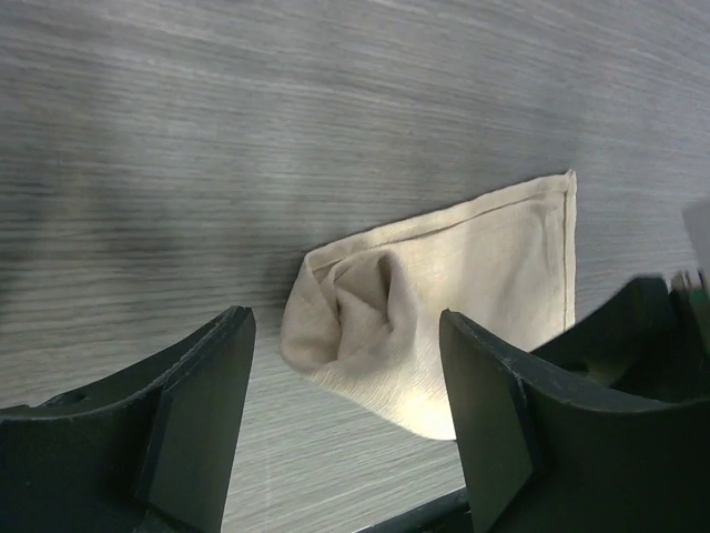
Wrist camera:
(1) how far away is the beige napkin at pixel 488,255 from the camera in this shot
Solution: Estimated at 0.239 meters.
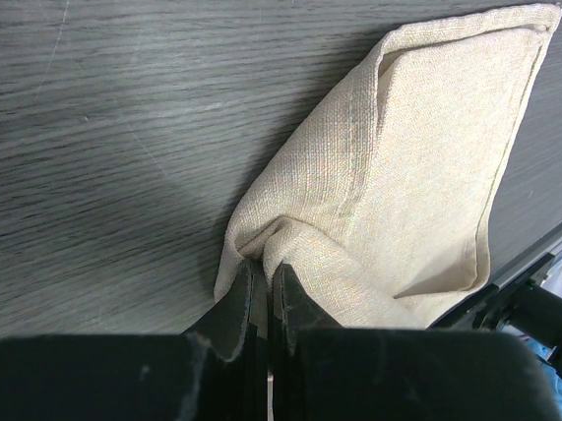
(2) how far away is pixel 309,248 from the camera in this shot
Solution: Estimated at 0.155 meters.
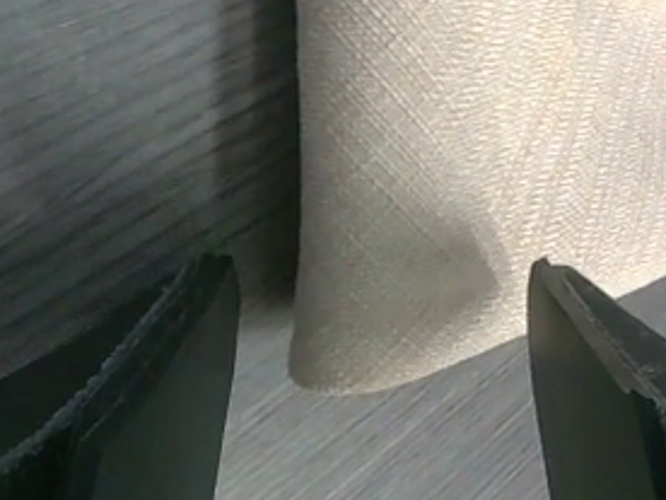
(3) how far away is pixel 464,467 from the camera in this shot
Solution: Estimated at 0.219 meters.
